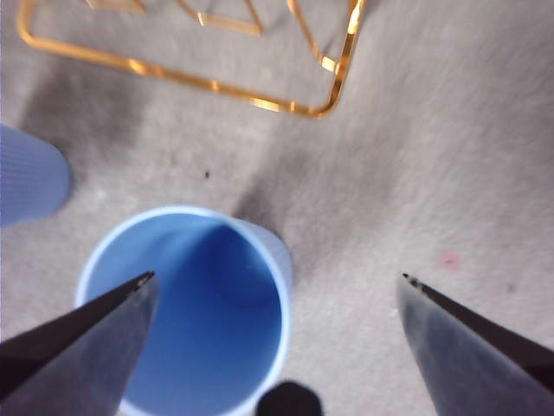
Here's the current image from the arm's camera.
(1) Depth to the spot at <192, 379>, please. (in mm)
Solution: 159
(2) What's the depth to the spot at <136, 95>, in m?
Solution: 0.260
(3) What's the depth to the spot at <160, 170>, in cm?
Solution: 25.8
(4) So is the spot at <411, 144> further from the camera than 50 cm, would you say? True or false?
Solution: False.
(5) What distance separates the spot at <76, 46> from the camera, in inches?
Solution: 10.5
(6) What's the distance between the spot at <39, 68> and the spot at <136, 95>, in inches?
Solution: 2.9
